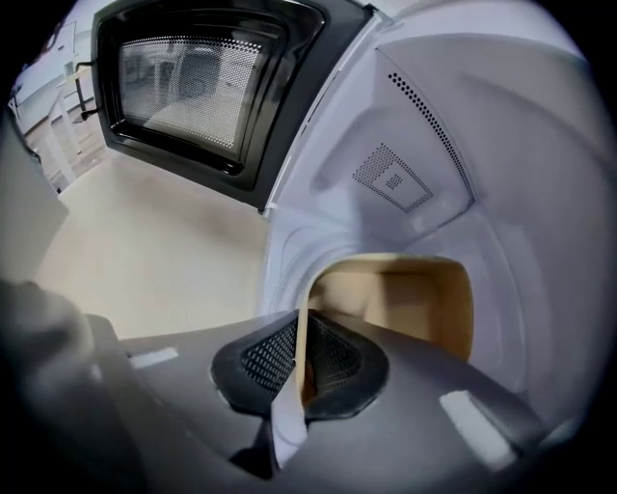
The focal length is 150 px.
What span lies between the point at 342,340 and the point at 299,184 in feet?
0.51

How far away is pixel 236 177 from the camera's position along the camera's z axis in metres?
0.16

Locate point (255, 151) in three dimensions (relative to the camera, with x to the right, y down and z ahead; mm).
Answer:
(-55, -95, 130)

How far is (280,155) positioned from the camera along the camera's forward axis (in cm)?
13.2

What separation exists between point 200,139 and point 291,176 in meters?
0.12

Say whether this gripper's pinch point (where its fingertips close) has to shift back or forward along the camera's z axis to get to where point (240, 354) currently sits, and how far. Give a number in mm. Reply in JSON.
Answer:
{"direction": "back", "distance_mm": 53}

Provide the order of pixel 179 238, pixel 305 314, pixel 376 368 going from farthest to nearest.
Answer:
pixel 179 238, pixel 305 314, pixel 376 368

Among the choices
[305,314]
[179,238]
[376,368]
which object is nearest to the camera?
[376,368]

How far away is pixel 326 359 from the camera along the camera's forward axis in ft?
0.27

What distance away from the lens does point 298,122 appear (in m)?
0.10

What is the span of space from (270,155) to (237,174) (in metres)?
0.05

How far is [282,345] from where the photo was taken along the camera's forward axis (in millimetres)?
86

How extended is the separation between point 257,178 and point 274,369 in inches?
7.23

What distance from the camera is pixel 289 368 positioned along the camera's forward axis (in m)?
0.09

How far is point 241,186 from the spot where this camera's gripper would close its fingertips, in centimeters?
16.4

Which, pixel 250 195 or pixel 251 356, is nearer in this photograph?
pixel 251 356

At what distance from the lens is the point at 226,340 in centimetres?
6.1

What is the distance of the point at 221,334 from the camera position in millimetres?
65

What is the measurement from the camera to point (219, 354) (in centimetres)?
5.0

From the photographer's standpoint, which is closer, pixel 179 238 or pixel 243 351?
pixel 243 351

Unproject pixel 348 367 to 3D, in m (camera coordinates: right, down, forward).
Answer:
(0.021, 0.066, 0.062)

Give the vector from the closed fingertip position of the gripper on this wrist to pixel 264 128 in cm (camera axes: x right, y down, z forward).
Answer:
(-3.4, -15.9, 0.3)

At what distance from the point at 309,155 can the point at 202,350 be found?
0.545 ft

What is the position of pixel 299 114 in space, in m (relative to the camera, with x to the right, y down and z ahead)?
(-0.008, -0.108, 0.097)

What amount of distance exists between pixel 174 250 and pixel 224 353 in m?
0.15

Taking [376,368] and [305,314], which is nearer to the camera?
[376,368]

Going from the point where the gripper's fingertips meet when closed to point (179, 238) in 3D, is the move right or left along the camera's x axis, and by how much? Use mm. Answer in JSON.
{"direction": "left", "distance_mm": 152}
